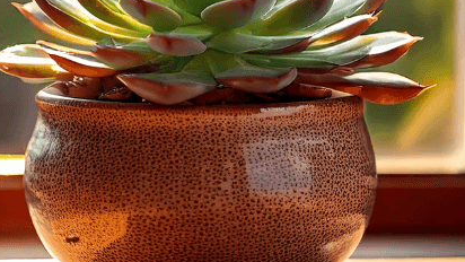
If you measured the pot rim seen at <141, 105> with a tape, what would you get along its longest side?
Estimated 10.7 centimeters.

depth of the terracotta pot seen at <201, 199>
38.2 centimeters or so.

